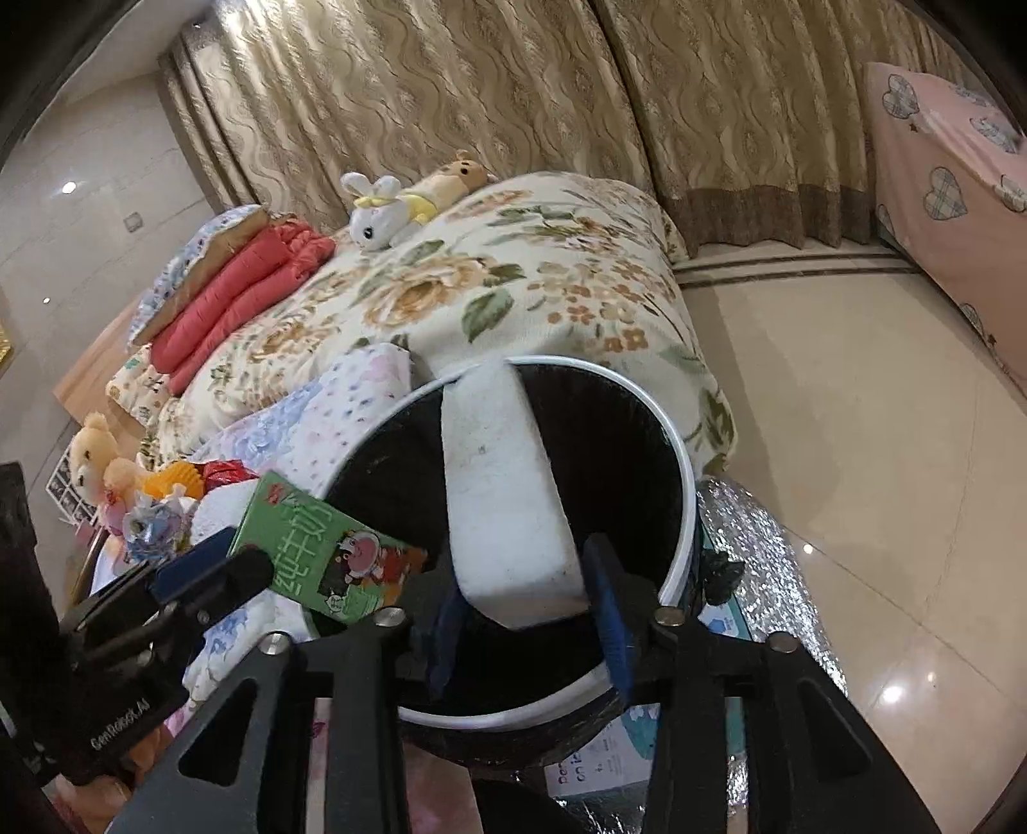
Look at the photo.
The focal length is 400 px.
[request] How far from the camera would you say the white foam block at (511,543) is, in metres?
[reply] 0.094 metres from the camera.
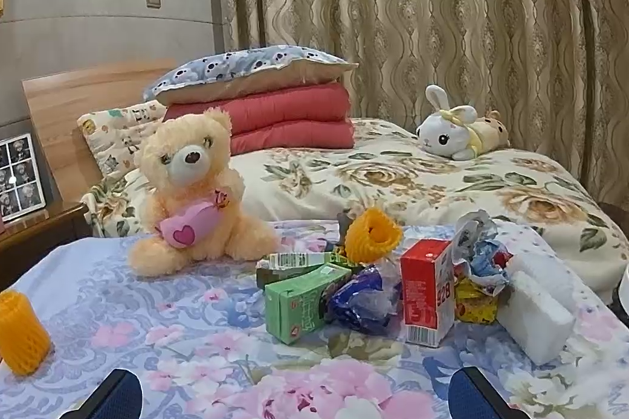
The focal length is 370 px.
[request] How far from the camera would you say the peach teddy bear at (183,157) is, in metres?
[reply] 0.429 metres from the camera.
